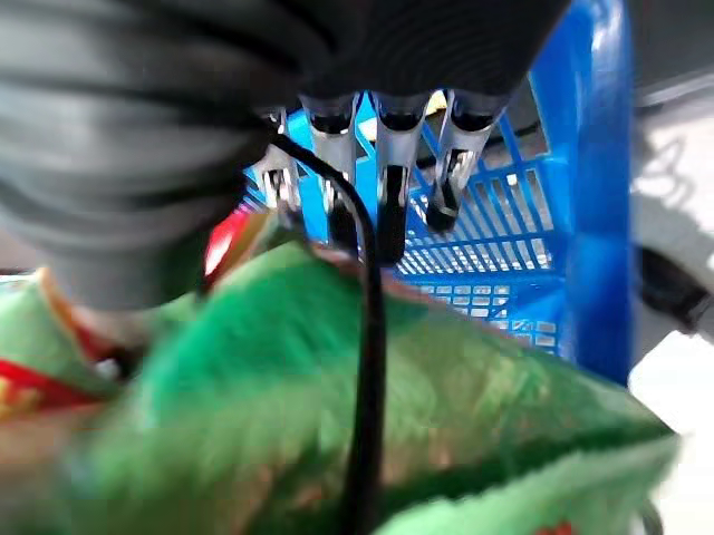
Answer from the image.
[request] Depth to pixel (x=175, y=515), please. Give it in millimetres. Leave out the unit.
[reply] 80
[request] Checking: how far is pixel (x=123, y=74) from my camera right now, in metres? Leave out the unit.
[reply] 0.060
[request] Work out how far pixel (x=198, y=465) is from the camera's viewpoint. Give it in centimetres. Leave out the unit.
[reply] 8.5
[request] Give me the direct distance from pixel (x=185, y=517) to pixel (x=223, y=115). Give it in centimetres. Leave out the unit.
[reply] 8.9
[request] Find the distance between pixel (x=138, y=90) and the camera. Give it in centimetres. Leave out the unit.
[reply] 6.4
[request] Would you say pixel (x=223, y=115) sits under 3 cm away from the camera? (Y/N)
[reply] N
